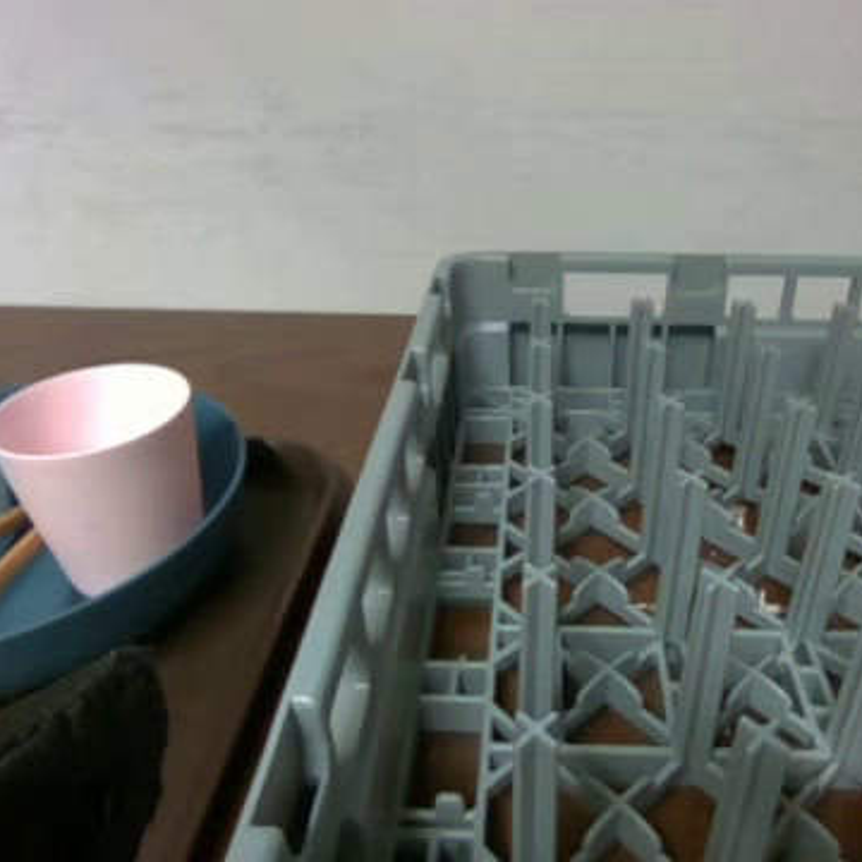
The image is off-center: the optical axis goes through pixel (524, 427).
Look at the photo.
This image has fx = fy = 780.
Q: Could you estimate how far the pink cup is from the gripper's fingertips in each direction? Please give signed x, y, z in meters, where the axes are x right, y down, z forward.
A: (-0.190, -0.039, 0.234)
